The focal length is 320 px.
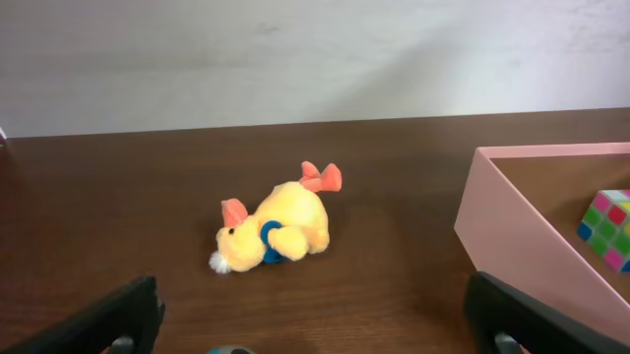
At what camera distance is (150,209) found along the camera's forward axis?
1.336ft

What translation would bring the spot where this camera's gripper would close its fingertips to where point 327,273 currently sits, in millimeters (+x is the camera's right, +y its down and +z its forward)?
(11, 60, 217)

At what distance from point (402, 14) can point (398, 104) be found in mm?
159

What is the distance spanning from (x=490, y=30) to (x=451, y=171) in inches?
11.49

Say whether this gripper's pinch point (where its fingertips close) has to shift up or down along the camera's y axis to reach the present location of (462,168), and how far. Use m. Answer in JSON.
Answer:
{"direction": "up", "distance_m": 0.047}

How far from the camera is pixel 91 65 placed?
555mm

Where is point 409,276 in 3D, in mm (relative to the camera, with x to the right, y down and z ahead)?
(89, 95, 306)

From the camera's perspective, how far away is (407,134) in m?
0.57

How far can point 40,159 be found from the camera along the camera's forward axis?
1.756ft

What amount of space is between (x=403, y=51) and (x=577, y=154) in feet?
1.15

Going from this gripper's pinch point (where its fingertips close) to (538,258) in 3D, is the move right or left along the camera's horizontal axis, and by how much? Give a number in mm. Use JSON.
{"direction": "right", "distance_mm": 153}

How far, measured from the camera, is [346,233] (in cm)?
36.0

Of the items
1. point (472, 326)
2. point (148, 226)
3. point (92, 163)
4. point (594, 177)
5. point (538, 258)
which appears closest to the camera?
point (472, 326)

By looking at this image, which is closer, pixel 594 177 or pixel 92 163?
pixel 594 177

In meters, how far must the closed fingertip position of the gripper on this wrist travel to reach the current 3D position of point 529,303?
0.06

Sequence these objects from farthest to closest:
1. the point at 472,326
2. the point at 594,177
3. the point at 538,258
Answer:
the point at 594,177 > the point at 538,258 > the point at 472,326

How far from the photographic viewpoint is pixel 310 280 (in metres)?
0.31

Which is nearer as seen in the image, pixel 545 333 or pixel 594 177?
pixel 545 333

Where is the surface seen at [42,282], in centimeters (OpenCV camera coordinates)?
(-27.1, 10.4, 31.3)

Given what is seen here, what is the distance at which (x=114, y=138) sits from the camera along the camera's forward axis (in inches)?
23.57

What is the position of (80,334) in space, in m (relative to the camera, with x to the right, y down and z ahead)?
(-0.048, 0.032, 0.064)

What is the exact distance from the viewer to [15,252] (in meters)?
0.35

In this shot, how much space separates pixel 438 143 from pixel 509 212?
11.80 inches

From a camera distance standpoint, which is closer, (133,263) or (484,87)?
(133,263)

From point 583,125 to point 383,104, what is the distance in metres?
0.36

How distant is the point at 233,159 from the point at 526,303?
477 mm

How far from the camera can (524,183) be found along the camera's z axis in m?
0.32
